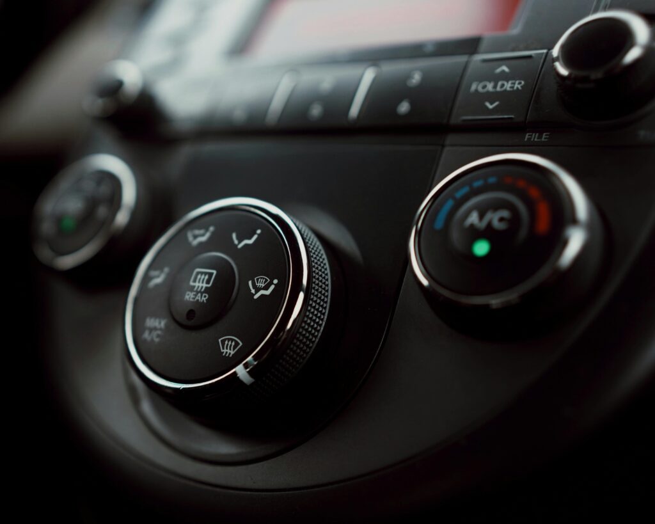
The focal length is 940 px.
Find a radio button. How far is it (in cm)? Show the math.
Location: (412, 93)
Edge pixels: (358, 118), (463, 70)
Apparent size = sqrt((463 - 358)^2 + (118 - 70)^2) = 115 px
Actual size ≈ 3.2 cm
Distance = focal length * actual size / apparent size = 940 * 3.2 / 115 = 26.2 cm
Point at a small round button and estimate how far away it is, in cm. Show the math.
Location: (489, 226)
Edge pixels: (453, 242), (526, 209)
Apparent size = sqrt((526 - 453)^2 + (242 - 209)^2) = 80 px
Actual size ≈ 1.8 cm
Distance = focal length * actual size / apparent size = 940 * 1.8 / 80 = 21.1 cm
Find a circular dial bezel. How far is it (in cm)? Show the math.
Location: (279, 324)
Edge pixels: (169, 392), (290, 217)
Apparent size = sqrt((290 - 169)^2 + (392 - 217)^2) = 213 px
Actual size ≈ 5.2 cm
Distance = focal length * actual size / apparent size = 940 * 5.2 / 213 = 22.9 cm
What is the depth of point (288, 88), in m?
0.290
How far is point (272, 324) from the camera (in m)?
0.224
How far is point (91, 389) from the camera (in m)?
0.287
